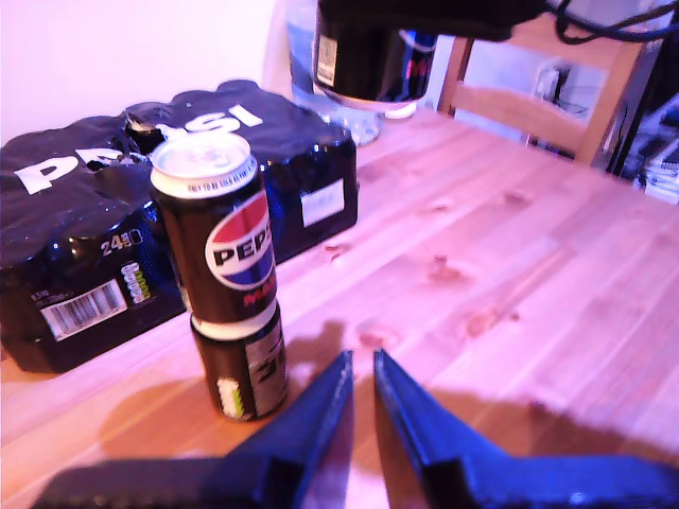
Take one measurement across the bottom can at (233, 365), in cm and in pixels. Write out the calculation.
Physical size: about 5.9 cm
Endpoints: (205, 371), (285, 356)
Size in the image = sqrt((285 - 205)^2 + (371 - 356)^2) = 81 px
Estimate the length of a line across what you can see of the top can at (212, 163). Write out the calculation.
Physical size: about 5.6 cm
Endpoints: (150, 174), (253, 156)
Size in the image = sqrt((253 - 150)^2 + (174 - 156)^2) = 105 px
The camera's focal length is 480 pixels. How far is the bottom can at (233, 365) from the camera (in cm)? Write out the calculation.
Distance = focal length * physical size / size in the image = 480 * 5.9 / 81 = 35.0 cm
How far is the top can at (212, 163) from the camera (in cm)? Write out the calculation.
Distance = focal length * physical size / size in the image = 480 * 5.6 / 105 = 25.6 cm
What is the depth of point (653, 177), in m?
1.365
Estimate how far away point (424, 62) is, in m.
0.247
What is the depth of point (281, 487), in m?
0.063
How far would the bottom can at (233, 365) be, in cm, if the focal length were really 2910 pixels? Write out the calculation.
Distance = focal length * physical size / size in the image = 2910 * 5.9 / 81 = 212.0 cm
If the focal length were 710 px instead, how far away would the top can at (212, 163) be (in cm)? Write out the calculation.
Distance = focal length * physical size / size in the image = 710 * 5.6 / 105 = 37.9 cm
